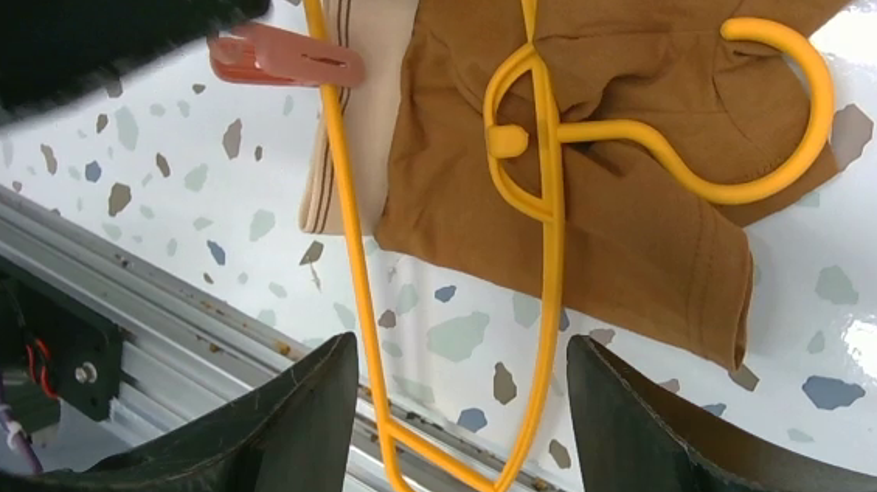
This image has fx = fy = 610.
If the camera panned left, would the pink clip's distance from the centre of the view grow? Format: JSON
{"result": "no"}
Moving the pink clip which way, right or left, would make it less off-centre in the picture? Format: JSON
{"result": "right"}
